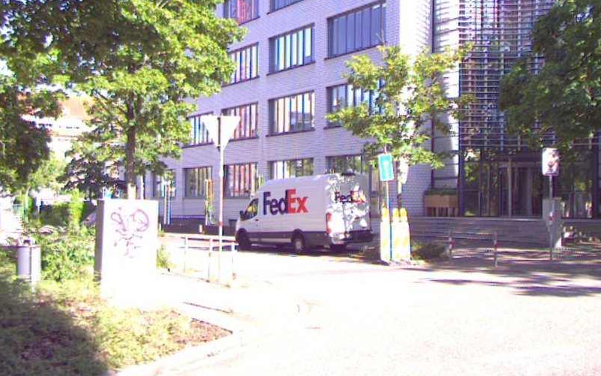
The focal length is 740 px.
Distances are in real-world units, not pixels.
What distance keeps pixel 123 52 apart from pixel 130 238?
30.1ft

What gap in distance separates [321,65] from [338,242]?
14.0 m

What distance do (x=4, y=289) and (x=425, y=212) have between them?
1054 inches

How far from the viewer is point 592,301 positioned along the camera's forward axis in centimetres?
1136

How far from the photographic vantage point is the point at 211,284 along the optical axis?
12830mm

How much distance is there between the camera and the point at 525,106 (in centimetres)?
2302

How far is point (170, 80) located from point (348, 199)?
28.4ft

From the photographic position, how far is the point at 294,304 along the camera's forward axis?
10.8 meters

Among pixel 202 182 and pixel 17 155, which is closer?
pixel 17 155

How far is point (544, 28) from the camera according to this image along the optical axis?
82.9 ft

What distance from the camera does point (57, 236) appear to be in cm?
1245

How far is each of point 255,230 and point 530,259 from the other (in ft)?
37.7

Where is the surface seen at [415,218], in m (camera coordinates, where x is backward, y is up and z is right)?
(-31.95, -1.25, 4.79)

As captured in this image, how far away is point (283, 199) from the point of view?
27.0 meters

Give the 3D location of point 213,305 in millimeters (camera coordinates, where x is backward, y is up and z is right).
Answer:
(-9849, -1521, -1183)

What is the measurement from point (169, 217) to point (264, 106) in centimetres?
872

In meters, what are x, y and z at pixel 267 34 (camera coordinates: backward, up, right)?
(-43.85, 8.77, -2.07)

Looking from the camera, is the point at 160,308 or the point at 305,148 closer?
the point at 160,308

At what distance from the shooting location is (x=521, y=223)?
27775mm

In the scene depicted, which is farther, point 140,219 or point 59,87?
point 59,87

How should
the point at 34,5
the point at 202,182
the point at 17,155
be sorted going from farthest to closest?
the point at 202,182
the point at 17,155
the point at 34,5

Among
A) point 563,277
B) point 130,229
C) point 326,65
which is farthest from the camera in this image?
point 326,65

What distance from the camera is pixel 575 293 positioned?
12.5m
